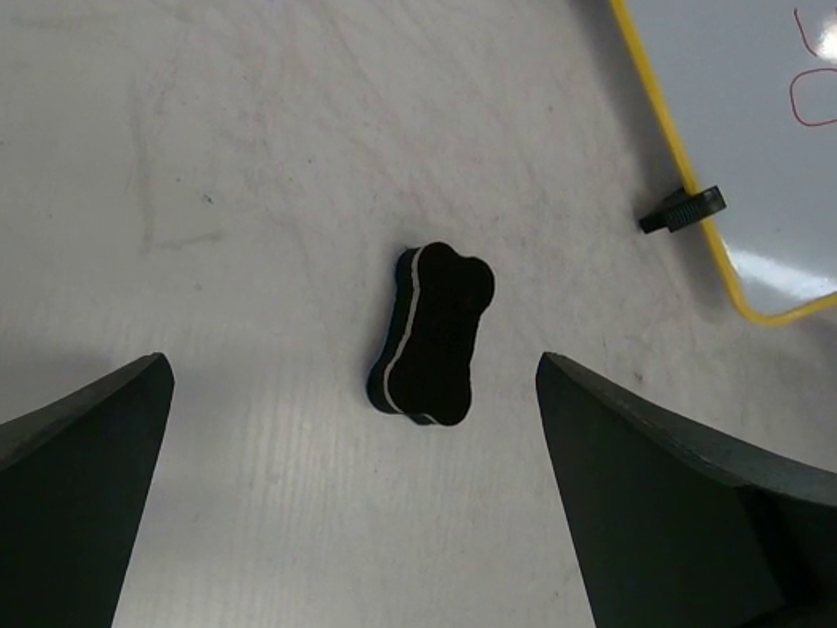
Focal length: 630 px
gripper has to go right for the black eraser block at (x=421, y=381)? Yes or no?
yes

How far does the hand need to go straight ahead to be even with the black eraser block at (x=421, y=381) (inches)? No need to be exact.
2

